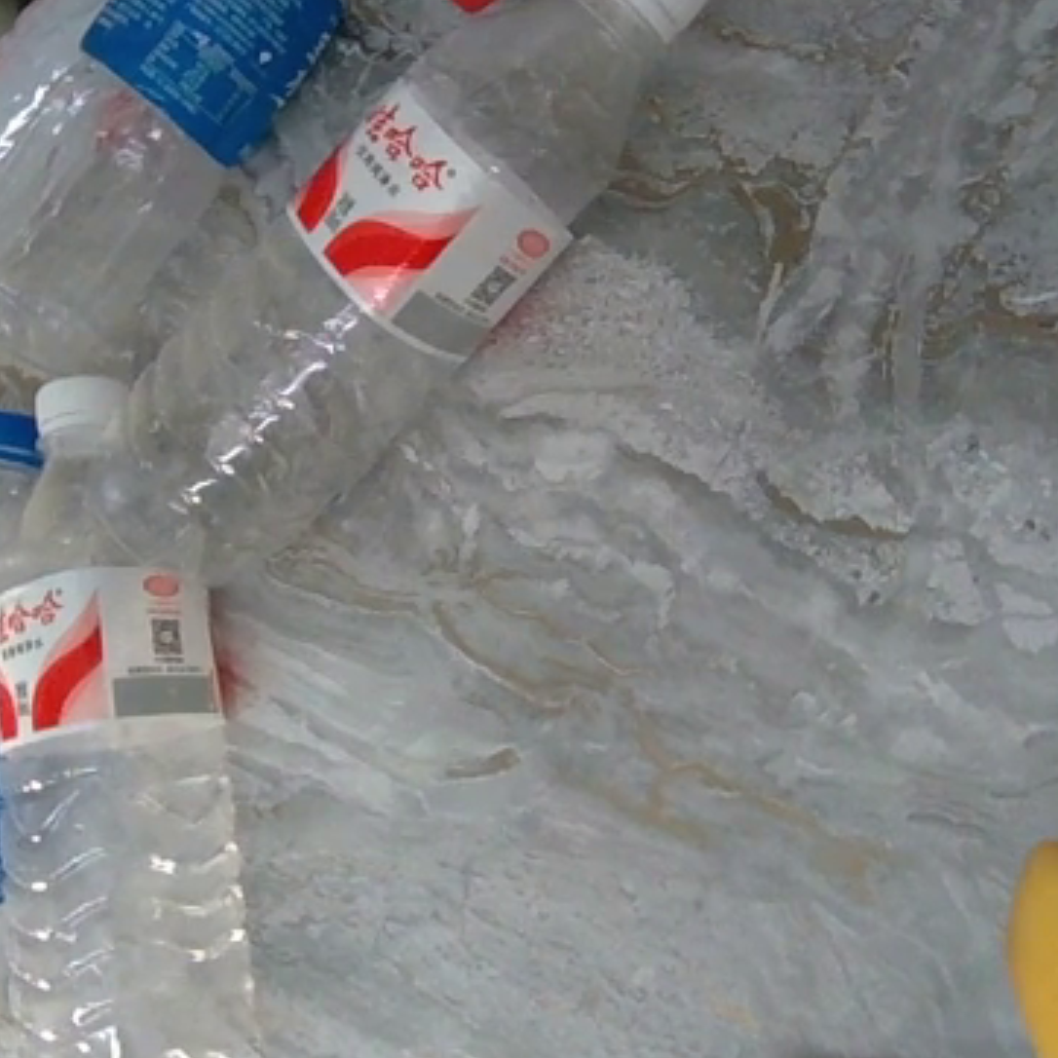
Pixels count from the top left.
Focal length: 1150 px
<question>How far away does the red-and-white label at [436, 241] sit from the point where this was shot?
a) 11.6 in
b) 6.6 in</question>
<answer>a</answer>
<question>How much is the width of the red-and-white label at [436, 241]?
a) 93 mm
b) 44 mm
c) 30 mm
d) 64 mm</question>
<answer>d</answer>
